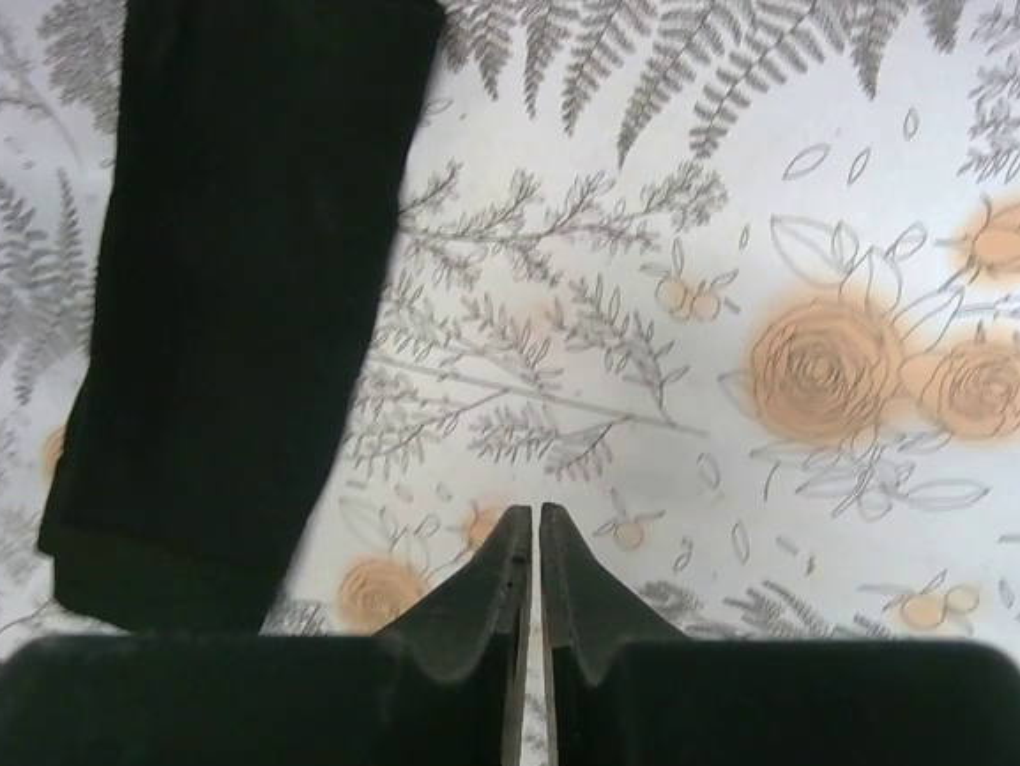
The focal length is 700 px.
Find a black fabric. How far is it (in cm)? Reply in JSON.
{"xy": [271, 110], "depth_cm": 20.9}
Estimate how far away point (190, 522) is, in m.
0.238
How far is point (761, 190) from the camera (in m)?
0.191
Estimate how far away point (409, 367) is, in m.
0.234
